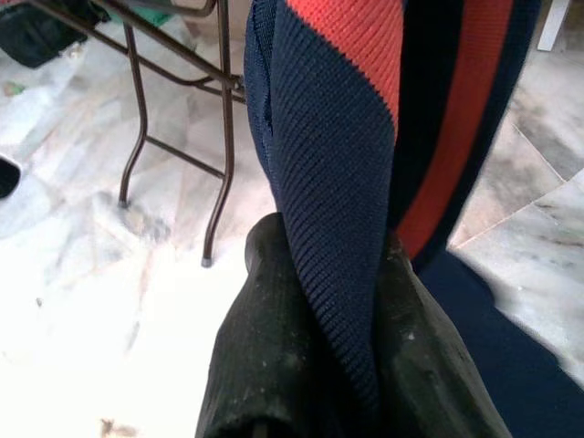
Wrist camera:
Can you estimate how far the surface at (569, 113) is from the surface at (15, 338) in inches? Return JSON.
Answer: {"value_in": 62}
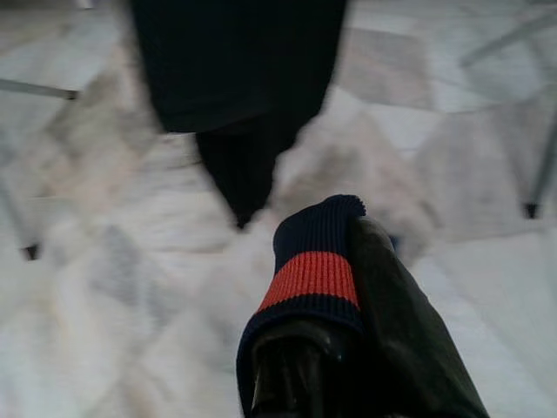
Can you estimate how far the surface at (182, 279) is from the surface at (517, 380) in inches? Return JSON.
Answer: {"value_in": 26}
